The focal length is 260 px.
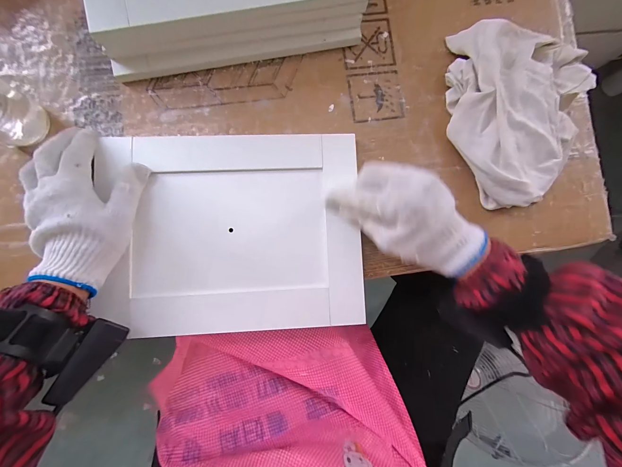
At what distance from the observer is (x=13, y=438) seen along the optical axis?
19.3 cm

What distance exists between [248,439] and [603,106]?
178.5 centimetres

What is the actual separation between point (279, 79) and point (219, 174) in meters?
0.136

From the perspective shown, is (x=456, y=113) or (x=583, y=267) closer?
(x=583, y=267)

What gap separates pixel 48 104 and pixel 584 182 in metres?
0.642

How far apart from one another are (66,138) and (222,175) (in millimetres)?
149

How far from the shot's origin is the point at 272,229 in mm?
301

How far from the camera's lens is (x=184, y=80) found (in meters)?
0.308

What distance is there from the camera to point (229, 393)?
13.43 inches

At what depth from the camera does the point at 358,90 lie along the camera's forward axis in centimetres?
32.2

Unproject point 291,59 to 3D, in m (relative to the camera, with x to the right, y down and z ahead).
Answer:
(-0.023, -0.209, 0.318)

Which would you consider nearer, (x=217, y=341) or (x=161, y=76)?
(x=161, y=76)

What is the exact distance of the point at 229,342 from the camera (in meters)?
0.349

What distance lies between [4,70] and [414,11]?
1.571ft

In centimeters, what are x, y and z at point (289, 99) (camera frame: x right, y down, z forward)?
(-2.6, -15.9, 31.5)

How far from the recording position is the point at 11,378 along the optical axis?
0.186 metres

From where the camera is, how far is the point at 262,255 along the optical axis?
0.975 feet

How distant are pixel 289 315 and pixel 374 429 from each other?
202 mm

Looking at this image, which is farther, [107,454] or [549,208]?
[107,454]

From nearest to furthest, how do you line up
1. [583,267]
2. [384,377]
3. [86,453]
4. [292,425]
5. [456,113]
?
[583,267]
[456,113]
[292,425]
[384,377]
[86,453]

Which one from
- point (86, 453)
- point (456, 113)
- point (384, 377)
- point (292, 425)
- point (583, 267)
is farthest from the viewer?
point (86, 453)

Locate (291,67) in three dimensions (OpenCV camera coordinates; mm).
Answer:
(-24, -199, 317)

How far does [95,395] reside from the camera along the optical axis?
0.946m
